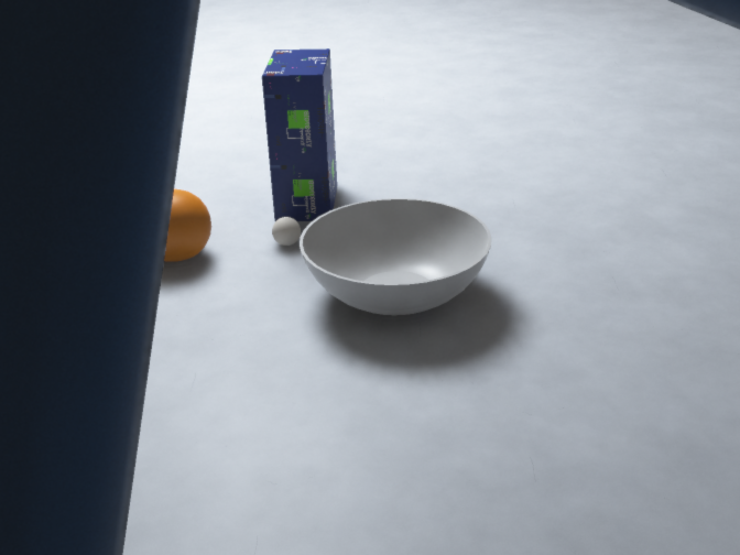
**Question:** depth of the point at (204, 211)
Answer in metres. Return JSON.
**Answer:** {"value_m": 0.96}

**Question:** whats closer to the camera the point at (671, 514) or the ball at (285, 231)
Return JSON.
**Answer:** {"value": "point at (671, 514)"}

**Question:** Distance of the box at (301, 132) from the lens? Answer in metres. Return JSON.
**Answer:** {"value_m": 1.01}

